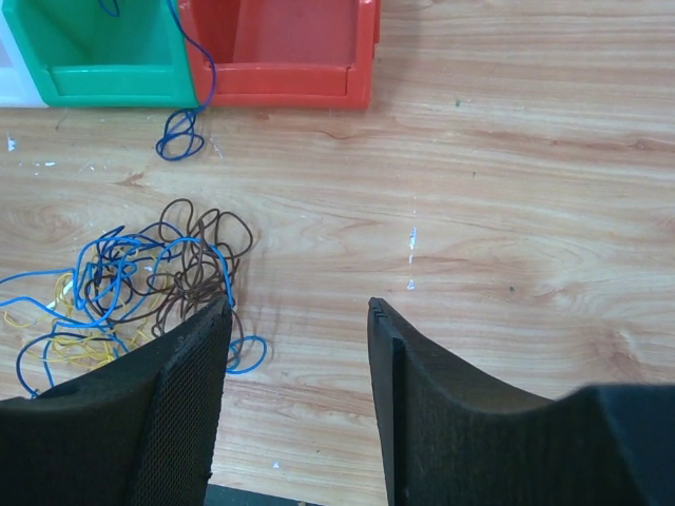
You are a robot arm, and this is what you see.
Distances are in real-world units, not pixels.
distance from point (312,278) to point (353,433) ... 10.5 cm
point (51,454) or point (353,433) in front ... Point (51,454)
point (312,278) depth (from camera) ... 31.4 cm
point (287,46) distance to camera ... 34.6 cm
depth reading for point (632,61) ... 32.0 cm
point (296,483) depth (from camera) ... 29.2 cm
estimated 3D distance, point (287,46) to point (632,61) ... 24.6 cm
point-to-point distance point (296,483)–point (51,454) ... 27.4 cm
